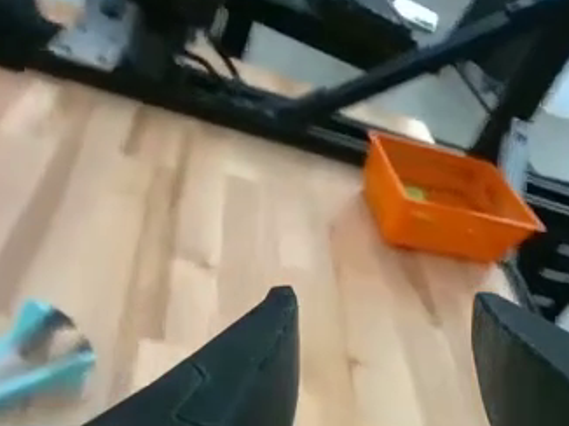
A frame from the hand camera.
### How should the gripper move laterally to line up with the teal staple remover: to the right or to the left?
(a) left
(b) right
(a)

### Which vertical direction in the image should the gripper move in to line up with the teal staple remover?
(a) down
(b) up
(a)

